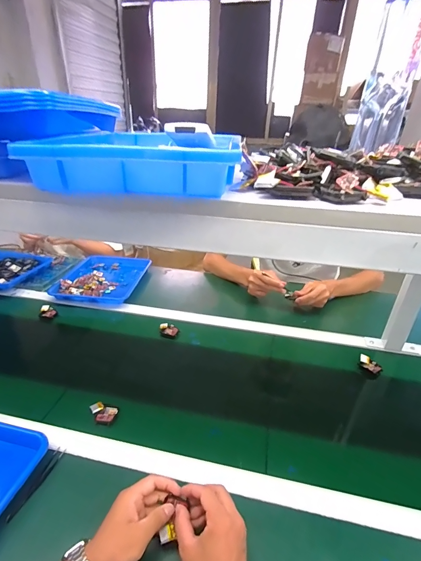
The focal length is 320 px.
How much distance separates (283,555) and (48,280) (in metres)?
0.950

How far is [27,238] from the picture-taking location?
120.3 centimetres

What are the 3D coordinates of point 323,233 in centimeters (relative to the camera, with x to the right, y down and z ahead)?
(10.8, -4.4, 31.7)

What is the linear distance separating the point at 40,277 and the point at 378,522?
1058mm

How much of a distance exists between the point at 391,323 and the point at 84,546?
732 mm

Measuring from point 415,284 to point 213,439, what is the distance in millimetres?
535

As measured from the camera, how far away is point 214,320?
86.4cm

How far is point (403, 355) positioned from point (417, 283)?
18.3 centimetres

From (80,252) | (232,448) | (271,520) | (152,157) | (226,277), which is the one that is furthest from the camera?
(80,252)

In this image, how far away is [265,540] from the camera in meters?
0.403

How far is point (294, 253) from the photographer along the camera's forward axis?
1.080 feet

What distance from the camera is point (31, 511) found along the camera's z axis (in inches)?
16.72

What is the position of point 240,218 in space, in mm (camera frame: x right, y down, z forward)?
(29, -59, 319)

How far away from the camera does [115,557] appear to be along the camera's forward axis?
324 millimetres

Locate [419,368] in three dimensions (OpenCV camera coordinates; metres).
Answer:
(0.479, 0.204, 0.735)

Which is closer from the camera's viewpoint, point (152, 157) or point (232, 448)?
point (152, 157)

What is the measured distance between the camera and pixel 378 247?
307 mm

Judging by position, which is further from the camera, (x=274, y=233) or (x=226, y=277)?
(x=226, y=277)

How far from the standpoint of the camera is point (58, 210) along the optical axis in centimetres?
35.3

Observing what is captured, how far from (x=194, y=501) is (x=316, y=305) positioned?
634 mm

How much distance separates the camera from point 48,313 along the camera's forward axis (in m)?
0.845

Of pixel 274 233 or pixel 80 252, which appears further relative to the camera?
pixel 80 252

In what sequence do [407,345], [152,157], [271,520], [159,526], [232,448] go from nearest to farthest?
1. [152,157]
2. [159,526]
3. [271,520]
4. [232,448]
5. [407,345]
